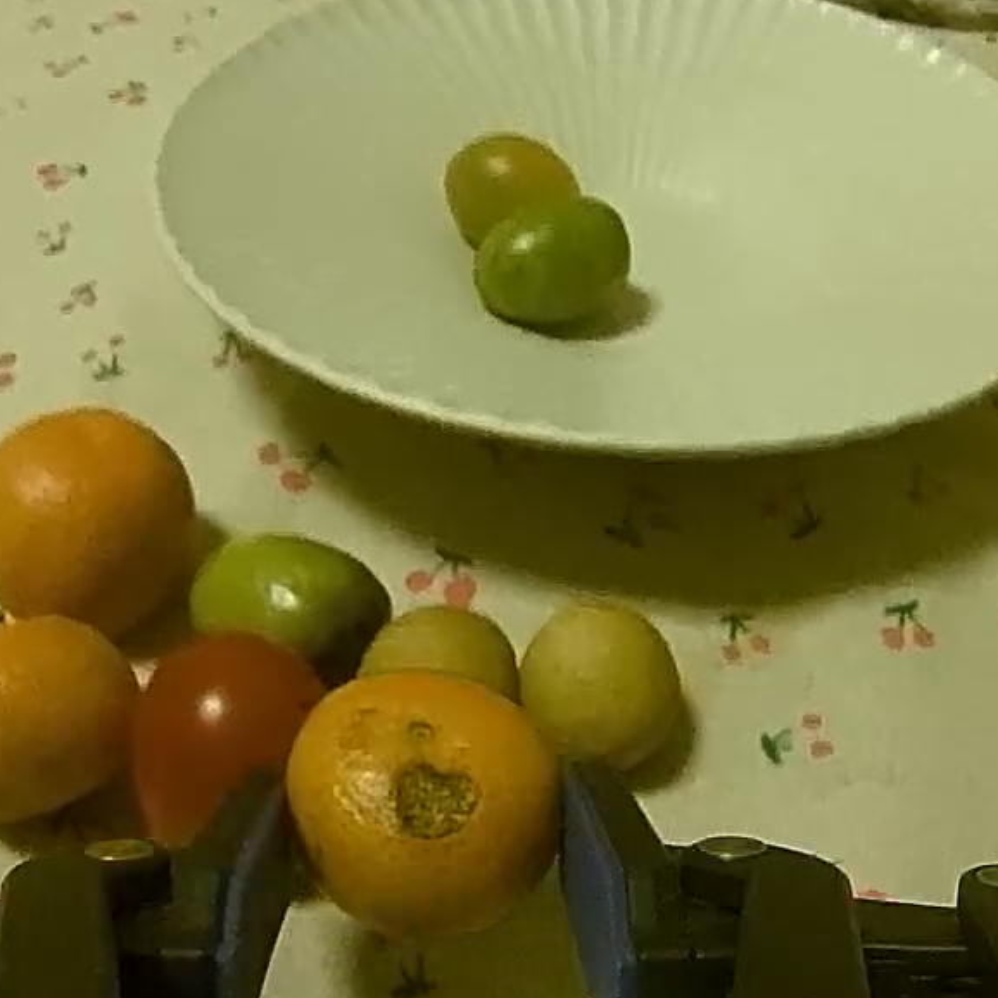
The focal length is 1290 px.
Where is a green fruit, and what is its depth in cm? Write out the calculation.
Location: (549, 268)
Edges: (475, 282), (628, 248)
Apparent span = sqrt((628 - 475)^2 + (282 - 248)^2) = 157 px
Actual span ≈ 3.4 cm
Depth = focal length * actual span / apparent span = 1290 * 3.4 / 157 = 27.9 cm
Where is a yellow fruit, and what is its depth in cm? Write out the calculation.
Location: (415, 783)
Edges: (407, 672), (442, 936)
Apparent span = sqrt((442 - 407)^2 + (936 - 672)^2) = 266 px
Actual span ≈ 2.8 cm
Depth = focal length * actual span / apparent span = 1290 * 2.8 / 266 = 13.6 cm
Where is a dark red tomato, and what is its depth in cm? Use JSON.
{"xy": [223, 705], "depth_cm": 18.2}
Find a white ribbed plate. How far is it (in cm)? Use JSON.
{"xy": [865, 237], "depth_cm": 29.4}
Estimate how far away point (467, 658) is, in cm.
20.0
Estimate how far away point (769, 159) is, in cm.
32.1
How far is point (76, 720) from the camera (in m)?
0.187
